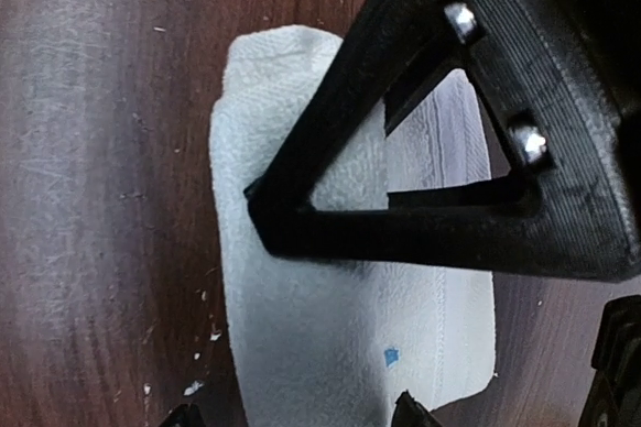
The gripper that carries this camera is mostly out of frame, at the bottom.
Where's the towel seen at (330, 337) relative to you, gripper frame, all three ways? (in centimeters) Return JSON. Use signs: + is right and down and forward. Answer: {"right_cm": 0.8, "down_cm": -2.3, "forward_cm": 1.1}
